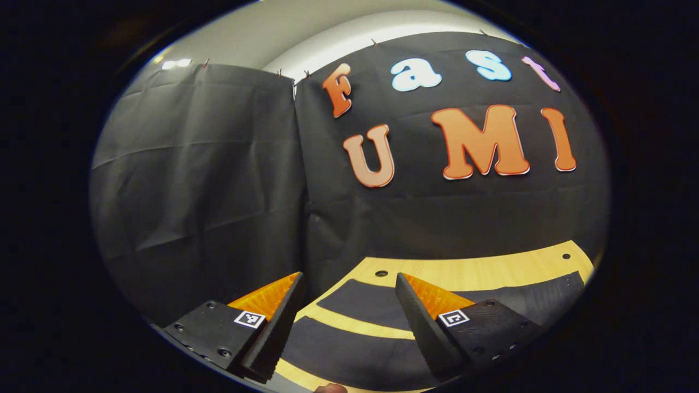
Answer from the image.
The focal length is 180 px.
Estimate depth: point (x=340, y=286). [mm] 609 mm.
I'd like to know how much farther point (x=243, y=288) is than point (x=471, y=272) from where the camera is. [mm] 161 mm.
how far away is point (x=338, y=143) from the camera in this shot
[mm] 925 mm.
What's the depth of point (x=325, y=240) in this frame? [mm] 1060 mm.
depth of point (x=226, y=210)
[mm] 670 mm.
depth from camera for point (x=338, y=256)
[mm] 1035 mm.
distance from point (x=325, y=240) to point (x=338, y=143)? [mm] 669 mm.
